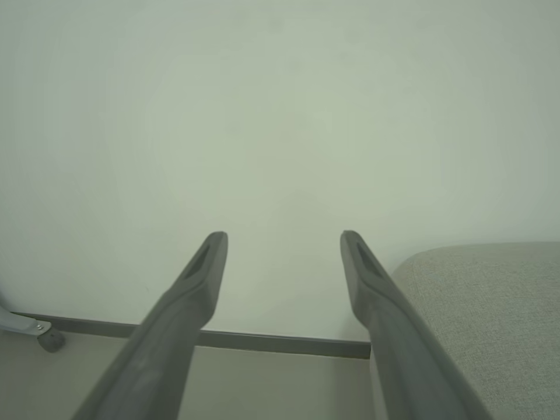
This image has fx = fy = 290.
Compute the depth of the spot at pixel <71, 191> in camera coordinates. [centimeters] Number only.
57.8

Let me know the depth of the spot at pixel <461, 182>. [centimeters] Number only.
40.6

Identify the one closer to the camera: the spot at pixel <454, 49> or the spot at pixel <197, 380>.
spot at pixel <454, 49>

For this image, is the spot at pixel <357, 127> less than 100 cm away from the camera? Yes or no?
yes

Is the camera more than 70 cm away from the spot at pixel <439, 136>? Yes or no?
no

